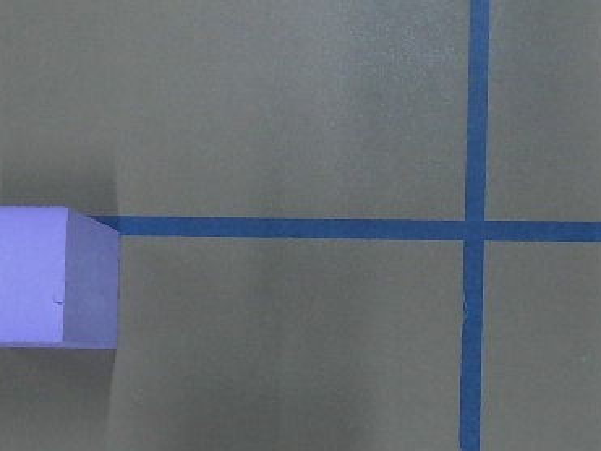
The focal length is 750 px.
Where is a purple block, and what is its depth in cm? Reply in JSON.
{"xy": [23, 276], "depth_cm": 32.8}
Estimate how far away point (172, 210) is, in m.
0.387
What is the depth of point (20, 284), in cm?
32.8
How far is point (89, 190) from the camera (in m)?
0.392
